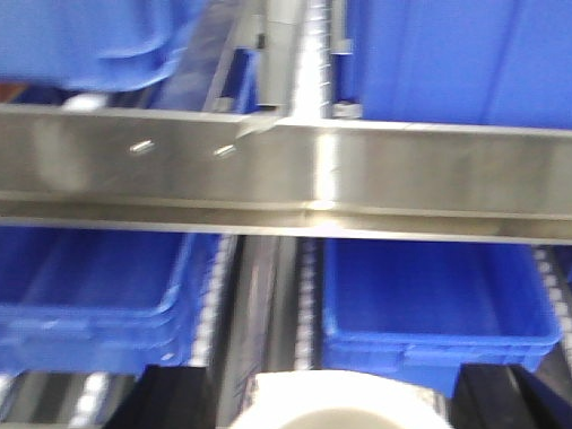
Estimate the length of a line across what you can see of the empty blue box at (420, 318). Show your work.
Real size ≈ 34.1 cm
Endpoints: (322, 316), (557, 322)
Size in pixels = √((557 - 322)² + (322 - 316)²) = 235 px
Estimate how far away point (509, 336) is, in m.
0.802
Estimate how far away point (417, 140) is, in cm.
40.9
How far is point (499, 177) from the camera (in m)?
0.427
